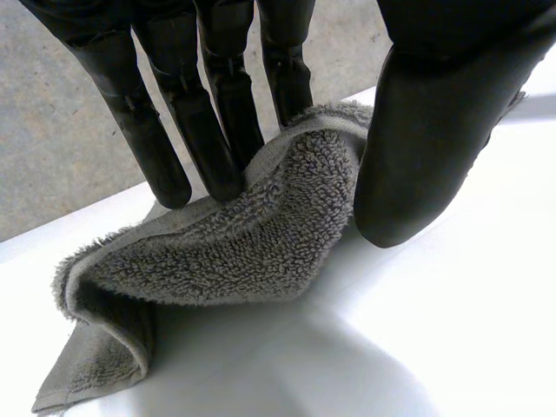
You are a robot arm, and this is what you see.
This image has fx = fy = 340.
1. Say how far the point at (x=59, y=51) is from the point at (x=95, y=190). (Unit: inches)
9.1 in
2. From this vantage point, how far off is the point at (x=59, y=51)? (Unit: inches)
21.3 in
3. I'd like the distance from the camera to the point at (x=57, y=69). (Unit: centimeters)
54.4 cm
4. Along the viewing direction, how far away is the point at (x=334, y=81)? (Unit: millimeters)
790 mm
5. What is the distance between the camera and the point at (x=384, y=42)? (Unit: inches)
32.7 in
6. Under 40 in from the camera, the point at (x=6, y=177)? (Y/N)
Y
